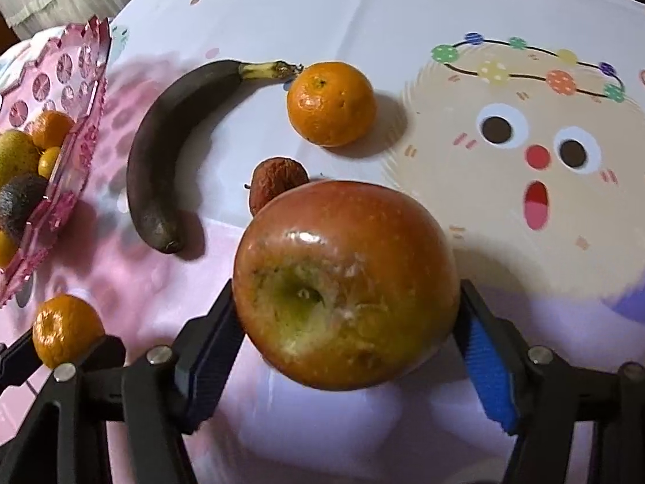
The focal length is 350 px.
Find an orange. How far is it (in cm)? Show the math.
Location: (330, 99)
Endpoints: (287, 104), (376, 104)
Span in the image = 376 - 287 = 89 px
Actual span ≈ 4.5 cm
Distance from the camera = focal length · actual span / span in the image = 350 · 4.5 / 89 = 17.7 cm
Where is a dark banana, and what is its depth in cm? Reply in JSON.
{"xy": [198, 91], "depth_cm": 20.4}
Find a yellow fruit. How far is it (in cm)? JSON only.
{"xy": [48, 159], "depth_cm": 20.4}
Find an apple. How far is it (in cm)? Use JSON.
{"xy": [346, 284], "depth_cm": 8.3}
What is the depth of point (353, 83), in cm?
16.6
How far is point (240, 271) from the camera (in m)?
0.096
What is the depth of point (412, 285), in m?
0.084
